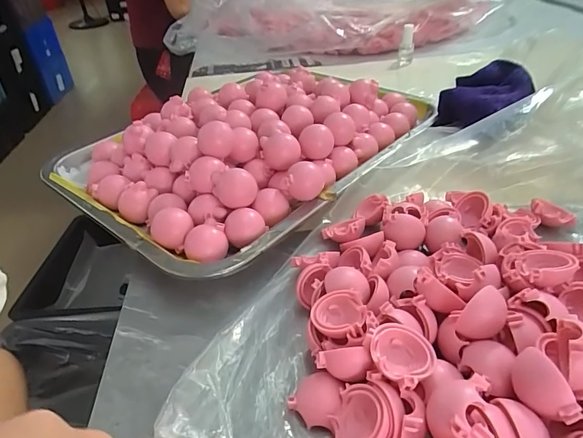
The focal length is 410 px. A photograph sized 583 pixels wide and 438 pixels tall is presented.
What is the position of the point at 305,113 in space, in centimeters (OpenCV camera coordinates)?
(1.3, -9.6, 37.1)

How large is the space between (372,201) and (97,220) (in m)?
0.212

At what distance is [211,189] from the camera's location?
0.996ft

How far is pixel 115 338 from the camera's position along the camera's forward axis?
247mm

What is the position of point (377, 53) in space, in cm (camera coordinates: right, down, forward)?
(14.4, -27.7, 68.3)

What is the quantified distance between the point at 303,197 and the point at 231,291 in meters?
0.090

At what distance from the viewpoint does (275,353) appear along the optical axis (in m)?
0.231

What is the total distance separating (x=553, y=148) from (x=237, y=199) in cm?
26.0

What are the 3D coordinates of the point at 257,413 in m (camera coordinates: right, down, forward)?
(-0.017, 0.097, 0.203)

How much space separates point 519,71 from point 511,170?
161 mm

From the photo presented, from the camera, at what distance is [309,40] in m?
0.648

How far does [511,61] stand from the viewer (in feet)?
1.456

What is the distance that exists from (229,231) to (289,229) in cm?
4.2

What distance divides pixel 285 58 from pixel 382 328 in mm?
577

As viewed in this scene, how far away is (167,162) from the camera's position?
0.341m

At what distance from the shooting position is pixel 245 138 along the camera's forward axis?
1.110 ft

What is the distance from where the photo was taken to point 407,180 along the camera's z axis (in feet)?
1.137

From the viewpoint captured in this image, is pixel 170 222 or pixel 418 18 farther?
pixel 418 18

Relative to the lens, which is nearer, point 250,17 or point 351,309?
point 351,309

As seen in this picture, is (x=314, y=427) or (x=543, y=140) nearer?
(x=314, y=427)

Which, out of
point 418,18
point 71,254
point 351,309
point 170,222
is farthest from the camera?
point 71,254

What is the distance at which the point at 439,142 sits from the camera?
36.3 cm

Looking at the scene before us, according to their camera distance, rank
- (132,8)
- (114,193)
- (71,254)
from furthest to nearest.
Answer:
1. (71,254)
2. (132,8)
3. (114,193)
